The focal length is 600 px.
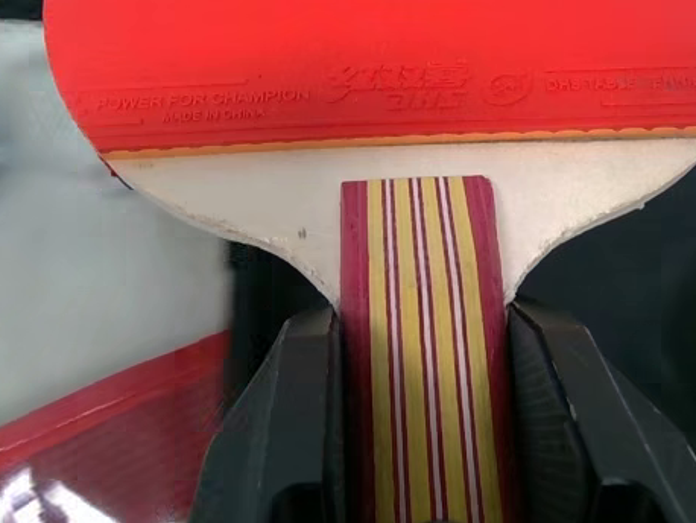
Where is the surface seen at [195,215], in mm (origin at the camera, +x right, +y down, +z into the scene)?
(-25, -8, 98)

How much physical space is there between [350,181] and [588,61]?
1.75 inches

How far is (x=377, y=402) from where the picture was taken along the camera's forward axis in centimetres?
7.8

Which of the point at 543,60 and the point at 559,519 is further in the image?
the point at 543,60

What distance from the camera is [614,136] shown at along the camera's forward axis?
98mm

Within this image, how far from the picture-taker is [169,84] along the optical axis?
99 mm

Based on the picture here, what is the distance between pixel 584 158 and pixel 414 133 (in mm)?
29

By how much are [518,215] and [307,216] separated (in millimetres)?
33

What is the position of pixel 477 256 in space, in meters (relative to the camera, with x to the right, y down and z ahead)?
(0.019, -0.001, 0.088)

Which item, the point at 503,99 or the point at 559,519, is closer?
the point at 559,519

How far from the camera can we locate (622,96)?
0.098m

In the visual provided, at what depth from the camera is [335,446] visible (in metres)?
0.063

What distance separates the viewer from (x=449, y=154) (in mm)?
97

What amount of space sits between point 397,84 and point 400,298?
3.6cm

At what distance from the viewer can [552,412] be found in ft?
0.213

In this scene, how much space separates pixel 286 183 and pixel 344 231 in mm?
13

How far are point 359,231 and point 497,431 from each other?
1.37 inches

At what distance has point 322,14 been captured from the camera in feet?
0.320

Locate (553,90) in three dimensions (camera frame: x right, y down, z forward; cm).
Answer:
(3.4, -2.8, 9.8)

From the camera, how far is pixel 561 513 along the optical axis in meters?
0.062
